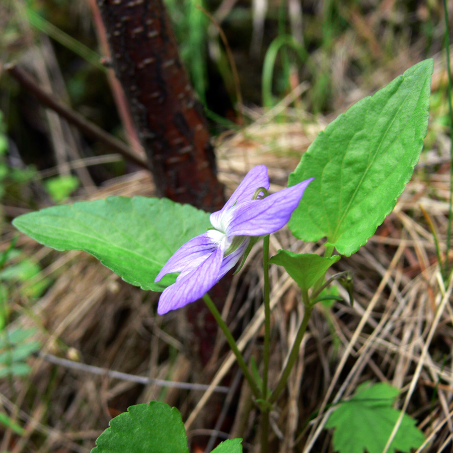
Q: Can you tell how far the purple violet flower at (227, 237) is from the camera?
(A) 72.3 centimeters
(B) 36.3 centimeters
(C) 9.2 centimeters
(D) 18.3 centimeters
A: C
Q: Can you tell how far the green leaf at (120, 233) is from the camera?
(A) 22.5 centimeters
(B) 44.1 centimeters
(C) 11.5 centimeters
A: C
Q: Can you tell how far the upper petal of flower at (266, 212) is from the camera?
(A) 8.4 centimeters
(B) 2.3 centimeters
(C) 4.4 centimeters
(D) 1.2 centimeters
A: A
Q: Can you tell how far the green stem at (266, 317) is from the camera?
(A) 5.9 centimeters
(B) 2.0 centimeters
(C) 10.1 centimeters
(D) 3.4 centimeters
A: C
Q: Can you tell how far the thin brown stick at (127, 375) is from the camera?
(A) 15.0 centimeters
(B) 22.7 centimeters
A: A
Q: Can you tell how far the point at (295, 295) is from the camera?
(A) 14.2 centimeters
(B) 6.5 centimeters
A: A
